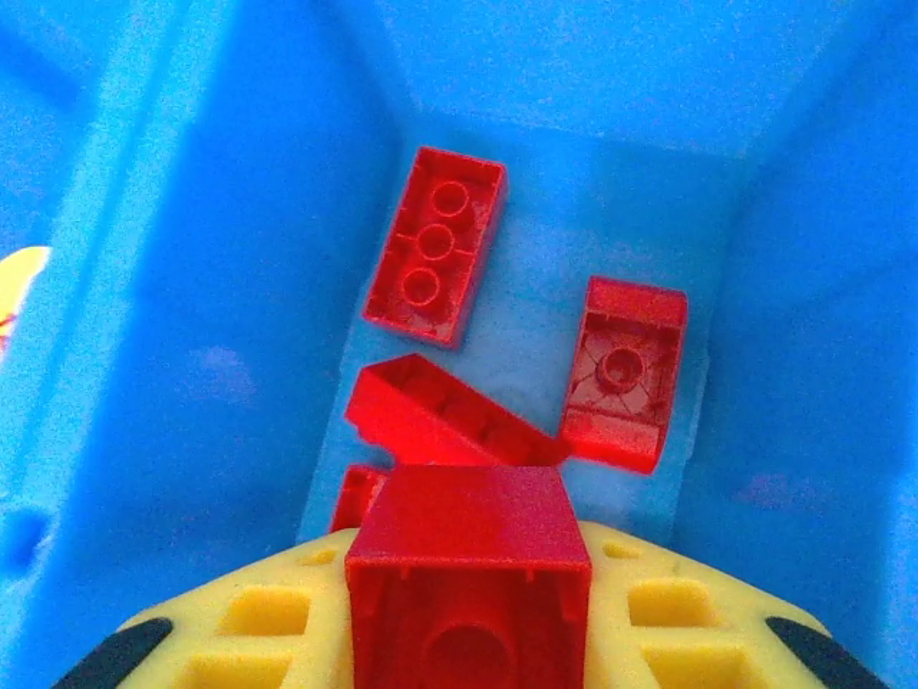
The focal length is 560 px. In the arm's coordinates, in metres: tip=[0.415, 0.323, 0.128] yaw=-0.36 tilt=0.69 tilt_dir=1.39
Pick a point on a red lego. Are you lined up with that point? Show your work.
Red lego: pixel (466, 554)
Spot straight below the gripper: (467, 557)
Gap right in the picture ≈ 0.004 m
Gap up in the picture ≈ 0.004 m
Picture right, in the arm's axes = (cos(yaw), sin(yaw)) = (cos(-0.36), sin(-0.36)) = (0.936, -0.352)
Picture up, in the arm's axes = (-sin(yaw), cos(yaw)) = (0.352, 0.936)
Move = gap right · picture right + gap up · picture up = 0.004 · (0.936, -0.352) + 0.004 · (0.352, 0.936) = (0.005, 0.002) m
Target = tip + move = (0.415, 0.323) + (0.005, 0.002) = (0.420, 0.325) m
Length of the move = √(0.005² + 0.002²) = 0.005 m
Lined up (within 0.02 m)? 0.005 < 0.02, so yes
